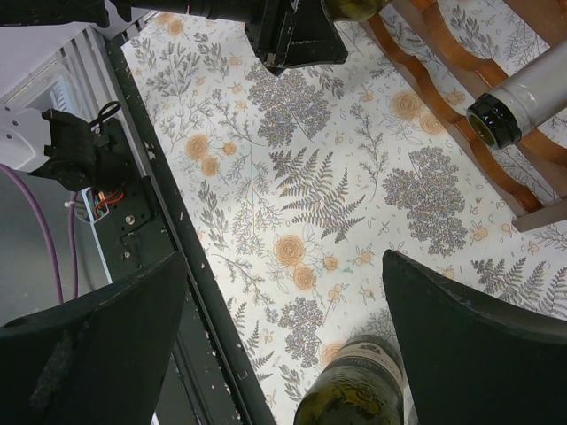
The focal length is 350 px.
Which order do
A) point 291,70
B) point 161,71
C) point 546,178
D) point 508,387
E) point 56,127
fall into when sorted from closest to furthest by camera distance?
point 508,387 → point 546,178 → point 56,127 → point 291,70 → point 161,71

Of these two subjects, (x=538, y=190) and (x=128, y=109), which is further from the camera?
(x=128, y=109)

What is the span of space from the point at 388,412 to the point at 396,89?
0.370 meters

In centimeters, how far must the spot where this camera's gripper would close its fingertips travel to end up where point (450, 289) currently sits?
7.1

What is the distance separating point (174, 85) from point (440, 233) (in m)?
0.457

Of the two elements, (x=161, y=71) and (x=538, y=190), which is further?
(x=161, y=71)

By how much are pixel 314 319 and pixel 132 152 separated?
15.29 inches

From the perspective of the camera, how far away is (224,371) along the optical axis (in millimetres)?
465

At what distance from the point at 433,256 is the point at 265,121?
0.287 meters

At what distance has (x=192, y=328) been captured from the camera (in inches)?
19.08

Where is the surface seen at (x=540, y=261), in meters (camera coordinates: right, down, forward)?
(0.271, 0.049, 0.367)

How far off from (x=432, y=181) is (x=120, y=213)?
1.500ft

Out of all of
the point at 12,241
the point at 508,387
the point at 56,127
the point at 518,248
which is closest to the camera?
the point at 508,387

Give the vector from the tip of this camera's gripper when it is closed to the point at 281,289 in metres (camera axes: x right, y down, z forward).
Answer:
(-0.006, 0.077, 0.303)

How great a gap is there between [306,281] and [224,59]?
358 millimetres

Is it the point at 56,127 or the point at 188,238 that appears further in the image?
the point at 188,238

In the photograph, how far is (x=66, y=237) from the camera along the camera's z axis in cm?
58.4

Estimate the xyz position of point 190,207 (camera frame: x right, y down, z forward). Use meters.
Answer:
(-0.144, -0.013, 0.516)

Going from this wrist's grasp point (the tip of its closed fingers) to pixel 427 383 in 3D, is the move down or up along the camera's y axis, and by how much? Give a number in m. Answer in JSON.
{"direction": "down", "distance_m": 0.031}

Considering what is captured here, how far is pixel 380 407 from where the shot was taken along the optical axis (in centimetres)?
22.1

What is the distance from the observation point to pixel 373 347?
1.112 feet

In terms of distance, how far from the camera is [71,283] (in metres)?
0.566

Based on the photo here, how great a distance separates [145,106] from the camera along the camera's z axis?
22.52 inches

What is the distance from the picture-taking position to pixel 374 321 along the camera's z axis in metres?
0.411

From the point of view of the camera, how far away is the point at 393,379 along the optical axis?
0.282 m

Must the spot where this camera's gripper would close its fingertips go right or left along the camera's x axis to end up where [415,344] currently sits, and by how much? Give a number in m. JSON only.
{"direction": "right", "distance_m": 0.044}

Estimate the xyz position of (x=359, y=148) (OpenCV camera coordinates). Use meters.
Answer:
(0.093, -0.088, 0.447)
